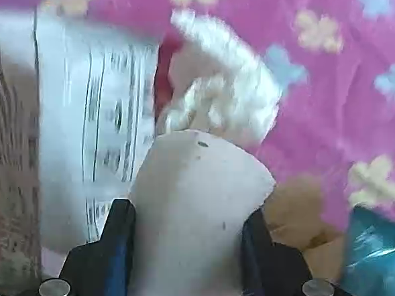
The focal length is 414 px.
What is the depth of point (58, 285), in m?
0.080
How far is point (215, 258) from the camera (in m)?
0.105
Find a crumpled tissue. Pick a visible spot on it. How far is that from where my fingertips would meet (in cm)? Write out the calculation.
Where the fingertips would meet: at (184, 222), depth ≈ 13.1 cm
Crumpled tissue: at (224, 80), depth ≈ 20.9 cm
Ahead = object depth − fingertip depth = 20.9 − 13.1 = 7.8 cm
Right of the fingertips ≈ 2.0 cm
Down from the fingertips ≈ -5.2 cm
Straight-line distance = √(ahead² + right² + down²) = √(7.8² + 2.0² + (-5.2)²) = 9.6 cm
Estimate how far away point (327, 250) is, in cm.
15.8
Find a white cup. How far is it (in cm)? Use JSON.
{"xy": [197, 254], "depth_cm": 10.3}
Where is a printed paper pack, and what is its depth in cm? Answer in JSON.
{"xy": [70, 107], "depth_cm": 15.0}
